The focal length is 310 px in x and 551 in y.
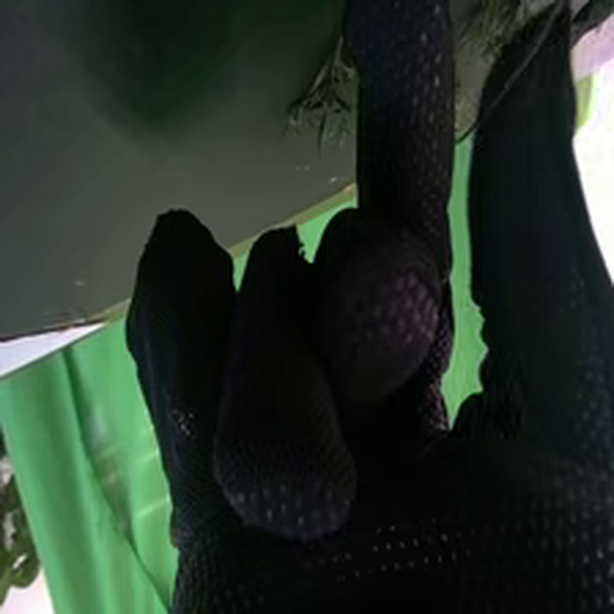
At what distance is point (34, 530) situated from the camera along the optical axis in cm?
111.2

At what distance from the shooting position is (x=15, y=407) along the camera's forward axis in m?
1.112

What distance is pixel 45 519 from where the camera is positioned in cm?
112.3

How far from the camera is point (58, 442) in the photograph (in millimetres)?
1145

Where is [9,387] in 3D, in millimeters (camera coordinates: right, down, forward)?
(-1086, 169, 1112)

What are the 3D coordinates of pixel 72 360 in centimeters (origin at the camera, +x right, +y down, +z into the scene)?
(-90.4, 11.9, 116.9)

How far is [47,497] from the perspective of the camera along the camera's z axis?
1.127 metres

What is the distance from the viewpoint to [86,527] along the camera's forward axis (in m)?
1.158

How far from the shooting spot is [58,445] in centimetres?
114.4

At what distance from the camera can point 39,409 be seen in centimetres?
113.4

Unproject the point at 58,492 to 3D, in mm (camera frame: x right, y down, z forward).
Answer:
(-931, 390, 1138)

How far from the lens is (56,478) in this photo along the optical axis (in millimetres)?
1138
